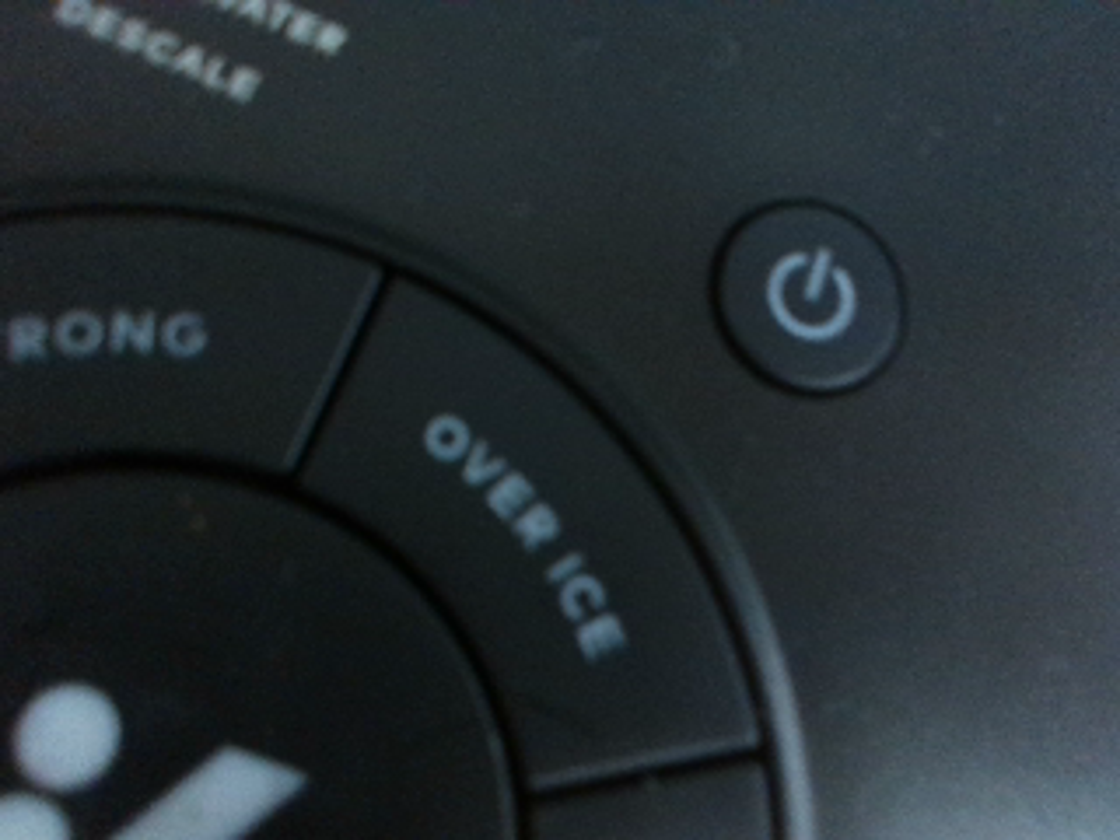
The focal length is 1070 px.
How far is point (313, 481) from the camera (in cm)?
5.6
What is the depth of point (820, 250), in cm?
6.6
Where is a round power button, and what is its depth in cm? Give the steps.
Pixel: (806, 292)
Endpoints: (810, 208), (810, 390)
Apparent size = 390 - 208 = 182 px
Real size: about 1.2 cm
Distance = focal length * real size / apparent size = 1070 * 1.2 / 182 = 7.1 cm
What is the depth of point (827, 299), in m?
0.066
